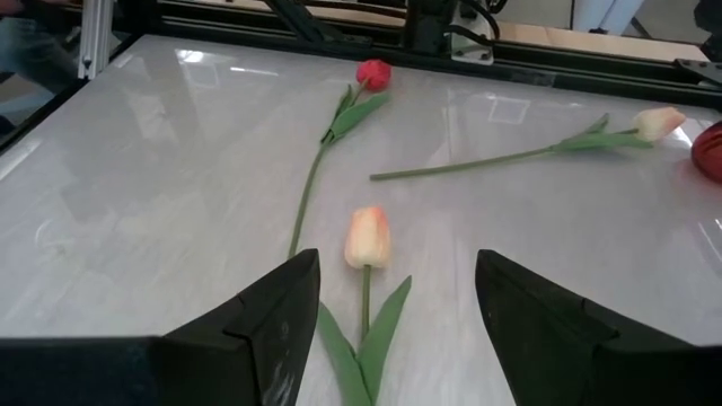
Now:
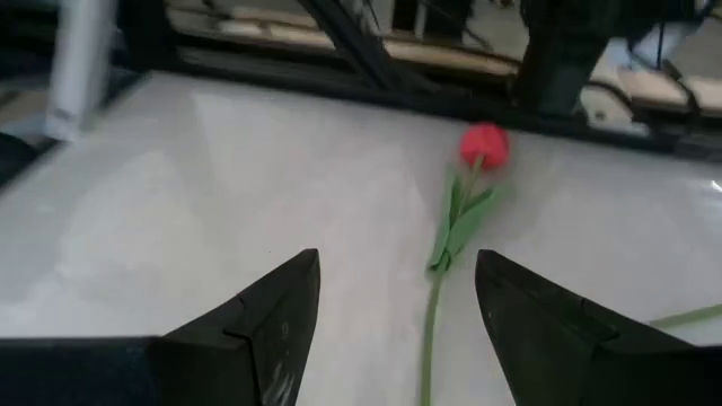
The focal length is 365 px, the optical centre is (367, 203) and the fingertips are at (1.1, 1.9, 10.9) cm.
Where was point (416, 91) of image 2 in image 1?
[332, 41]
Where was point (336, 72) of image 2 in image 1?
[274, 29]
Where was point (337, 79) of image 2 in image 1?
[275, 34]
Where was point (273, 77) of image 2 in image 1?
[230, 33]
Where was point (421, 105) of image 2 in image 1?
[336, 52]
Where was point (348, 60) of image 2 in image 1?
[281, 19]
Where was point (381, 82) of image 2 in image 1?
[307, 35]
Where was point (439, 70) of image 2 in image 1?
[347, 24]
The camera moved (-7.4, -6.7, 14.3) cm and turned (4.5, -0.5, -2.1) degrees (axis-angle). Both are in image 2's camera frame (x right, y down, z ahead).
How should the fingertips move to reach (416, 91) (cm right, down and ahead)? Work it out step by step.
Match in image 1: (332, 41)
Lens distortion: small
With the camera's turn undone = (332, 41) rotated by (-4.5, 0.5, 2.1) degrees = (341, 73)
Parallax in x = 341 - 416 = -75 px
Pixels from centre = 341 - 367 = -26 px
Depth = (focal length * move right - pixels from centre * move ahead) / parallax = (365 * (-7.4) - (-26) * 14.3) / (-75) = (-2701 - (-371.8)) / (-75) = -2329.2 / (-75) = 31.1 cm
Right of the camera = (x - centre x) * depth / focal length = (416 - 367) * 31.1 / 365 = 4.2 cm
Down from the camera = (y - centre y) * depth / focal length = (91 - 203) * 31.1 / 365 = -9.5 cm
From the fingertips = (right, down, depth) - fingertips = (4.2, -9.5, 31.1) - (1.1, 1.9, 10.9) = (3.1, -11.4, 20.2) cm
Between the fingers? no
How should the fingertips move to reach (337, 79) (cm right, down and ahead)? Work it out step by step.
Match in image 1: (275, 34)
Lens distortion: small
With the camera's turn undone = (275, 34) rotated by (-4.5, 0.5, 2.1) degrees = (287, 65)
Parallax in x = 287 - 337 = -50 px
Pixels from centre = 287 - 367 = -80 px
Depth = (focal length * move right - pixels from centre * move ahead) / parallax = (365 * (-7.4) - (-80) * 14.3) / (-50) = (-2701 - (-1144)) / (-50) = -1557 / (-50) = 31.1 cm
Right of the camera = (x - centre x) * depth / focal length = (337 - 367) * 31.1 / 365 = -2.6 cm
Down from the camera = (y - centre y) * depth / focal length = (79 - 203) * 31.1 / 365 = -10.6 cm
From the fingertips = (right, down, depth) - fingertips = (-2.6, -10.6, 31.1) - (1.1, 1.9, 10.9) = (-3.7, -12.5, 20.2) cm
Between the fingers? no
